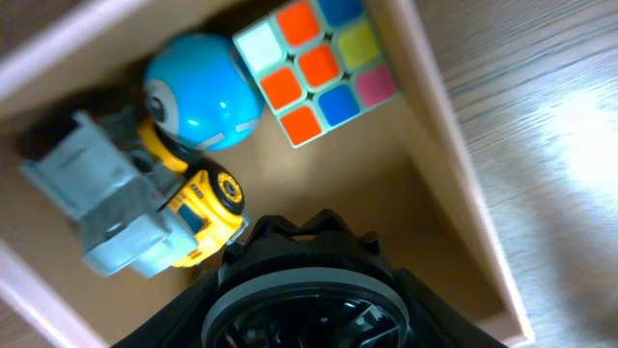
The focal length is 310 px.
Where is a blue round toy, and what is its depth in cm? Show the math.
Location: (205, 101)
Edges: (172, 40), (228, 147)
Size in pixels = √((228 − 172)² + (147 − 40)²) = 121 px
Actual size ≈ 5.6 cm
Depth = focal length × actual size / size in pixels = 310 × 5.6 / 121 = 14.3 cm
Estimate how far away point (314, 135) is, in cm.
14.5
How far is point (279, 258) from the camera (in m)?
0.075
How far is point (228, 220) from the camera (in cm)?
18.6
